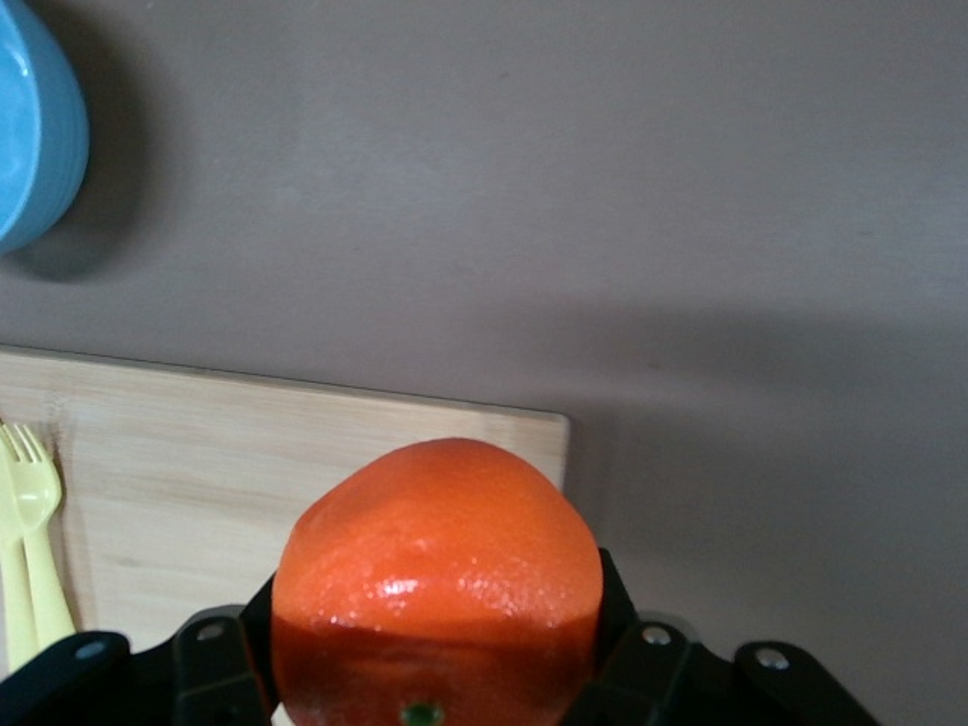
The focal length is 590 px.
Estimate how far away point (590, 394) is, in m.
0.280
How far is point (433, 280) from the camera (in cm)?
27.9
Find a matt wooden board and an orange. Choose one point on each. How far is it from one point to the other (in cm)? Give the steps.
Matt wooden board: at (192, 468), depth ~ 29.6 cm
Orange: at (439, 586), depth ~ 10.8 cm
Gap across the image ~ 14.2 cm
Depth gap = 29.6 - 10.8 = 18.8 cm
Total distance = sqrt(gap across the image**2 + depth gap**2) = sqrt(14.2**2 + 18.8**2) = 23.6 cm
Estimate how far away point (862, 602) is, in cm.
28.4
